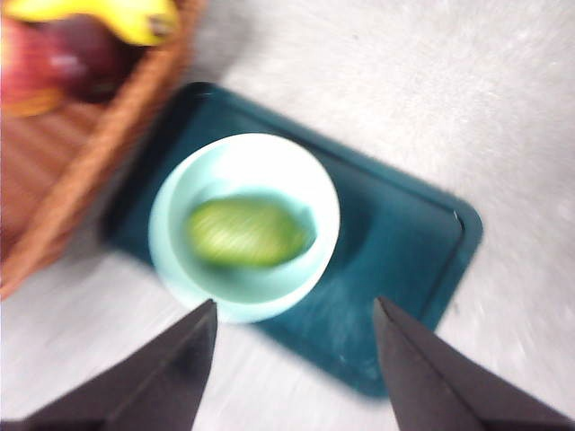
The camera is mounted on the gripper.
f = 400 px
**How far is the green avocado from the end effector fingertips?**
Approx. 143 mm.

